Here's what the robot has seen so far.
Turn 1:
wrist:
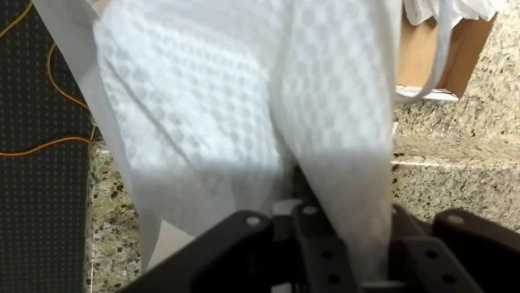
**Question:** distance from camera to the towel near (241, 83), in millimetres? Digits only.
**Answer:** 157

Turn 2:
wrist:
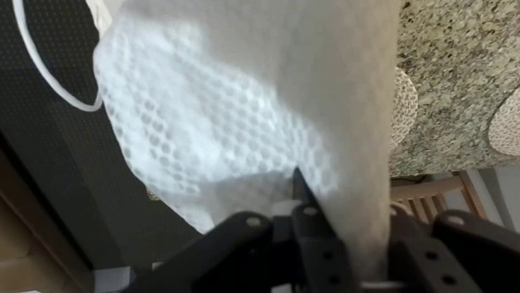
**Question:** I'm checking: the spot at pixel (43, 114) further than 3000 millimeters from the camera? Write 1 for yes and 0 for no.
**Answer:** 0

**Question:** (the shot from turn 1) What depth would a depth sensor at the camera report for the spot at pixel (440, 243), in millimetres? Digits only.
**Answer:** 102

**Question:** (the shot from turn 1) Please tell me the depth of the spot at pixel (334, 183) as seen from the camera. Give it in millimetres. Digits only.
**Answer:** 126

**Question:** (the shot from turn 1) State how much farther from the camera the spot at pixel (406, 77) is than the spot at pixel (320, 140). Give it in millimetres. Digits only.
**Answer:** 530

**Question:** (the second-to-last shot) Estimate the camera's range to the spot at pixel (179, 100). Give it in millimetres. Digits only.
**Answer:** 166

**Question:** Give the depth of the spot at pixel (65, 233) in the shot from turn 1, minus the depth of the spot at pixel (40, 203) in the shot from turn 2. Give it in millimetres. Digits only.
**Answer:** -889

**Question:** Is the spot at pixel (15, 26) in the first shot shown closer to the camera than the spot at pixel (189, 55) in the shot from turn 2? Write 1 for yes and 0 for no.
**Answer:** 0

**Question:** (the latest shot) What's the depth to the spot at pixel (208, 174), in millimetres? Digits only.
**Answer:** 167

